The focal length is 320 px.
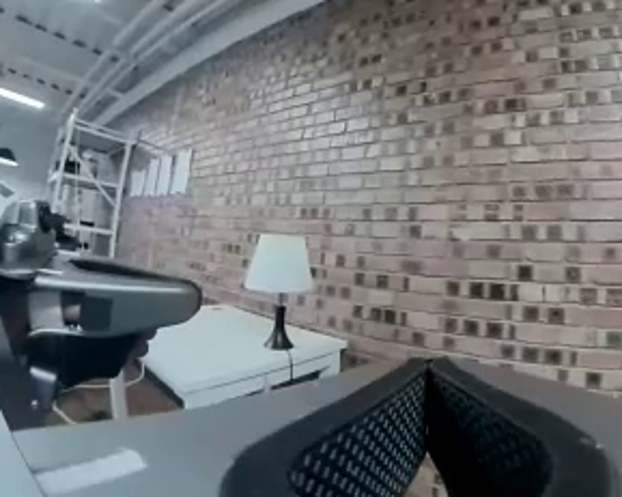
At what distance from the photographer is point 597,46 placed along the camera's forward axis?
61.7cm

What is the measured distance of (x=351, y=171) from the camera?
1.253 metres

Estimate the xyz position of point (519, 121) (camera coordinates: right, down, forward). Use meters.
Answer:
(0.626, -0.393, 0.806)

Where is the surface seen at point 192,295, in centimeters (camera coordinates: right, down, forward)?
(-7.9, 3.2, 22.8)

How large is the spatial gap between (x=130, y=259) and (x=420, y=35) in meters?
2.823

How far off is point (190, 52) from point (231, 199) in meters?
1.645

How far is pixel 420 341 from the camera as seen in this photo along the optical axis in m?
1.026

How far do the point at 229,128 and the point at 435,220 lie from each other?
1.419m

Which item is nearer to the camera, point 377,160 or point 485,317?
point 485,317

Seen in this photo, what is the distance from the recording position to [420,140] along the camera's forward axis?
104.9 cm

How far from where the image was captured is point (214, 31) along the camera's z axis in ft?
7.553

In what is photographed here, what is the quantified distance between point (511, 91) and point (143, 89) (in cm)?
363.9

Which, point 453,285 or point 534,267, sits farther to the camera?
point 453,285

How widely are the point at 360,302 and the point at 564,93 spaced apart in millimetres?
1008

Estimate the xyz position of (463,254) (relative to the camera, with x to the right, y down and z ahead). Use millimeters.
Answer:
(465, 29, 931)

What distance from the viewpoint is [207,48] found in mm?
2321

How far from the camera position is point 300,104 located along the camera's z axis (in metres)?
1.501

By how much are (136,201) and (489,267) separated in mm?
2902

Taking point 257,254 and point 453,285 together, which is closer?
point 453,285

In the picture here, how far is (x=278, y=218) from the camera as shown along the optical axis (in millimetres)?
1529

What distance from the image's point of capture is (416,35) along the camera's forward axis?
42.75 inches

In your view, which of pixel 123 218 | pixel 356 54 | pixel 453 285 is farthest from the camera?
pixel 123 218

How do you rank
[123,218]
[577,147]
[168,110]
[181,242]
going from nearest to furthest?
[577,147] → [181,242] → [168,110] → [123,218]
